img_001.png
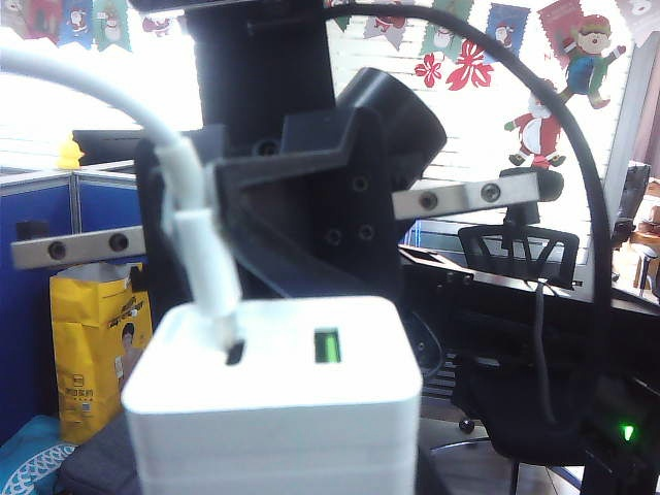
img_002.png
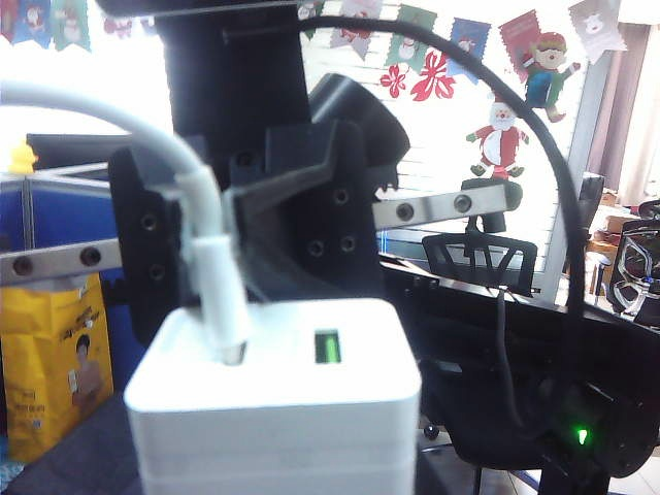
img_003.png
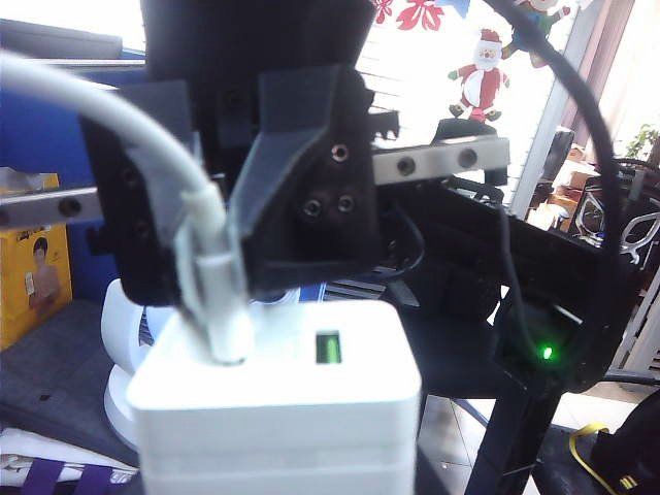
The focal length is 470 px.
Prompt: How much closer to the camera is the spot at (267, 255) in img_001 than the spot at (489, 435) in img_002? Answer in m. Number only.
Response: 1.42

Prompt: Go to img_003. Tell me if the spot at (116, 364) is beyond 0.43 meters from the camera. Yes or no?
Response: yes

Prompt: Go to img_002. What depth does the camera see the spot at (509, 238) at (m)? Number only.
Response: 1.90

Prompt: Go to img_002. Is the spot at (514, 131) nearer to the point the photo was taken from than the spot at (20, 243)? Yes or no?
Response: no

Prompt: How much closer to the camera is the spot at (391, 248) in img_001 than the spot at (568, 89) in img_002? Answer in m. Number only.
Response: 1.65

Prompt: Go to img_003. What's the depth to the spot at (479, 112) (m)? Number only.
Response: 1.88

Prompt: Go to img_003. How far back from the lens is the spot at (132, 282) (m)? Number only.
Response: 0.14

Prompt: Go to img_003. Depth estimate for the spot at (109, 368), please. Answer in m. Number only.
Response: 0.71

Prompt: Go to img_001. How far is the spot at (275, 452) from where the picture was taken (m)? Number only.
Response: 0.07

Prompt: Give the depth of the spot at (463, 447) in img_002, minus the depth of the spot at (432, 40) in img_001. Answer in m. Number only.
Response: -0.25

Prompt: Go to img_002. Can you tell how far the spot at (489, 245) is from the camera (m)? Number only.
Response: 1.92

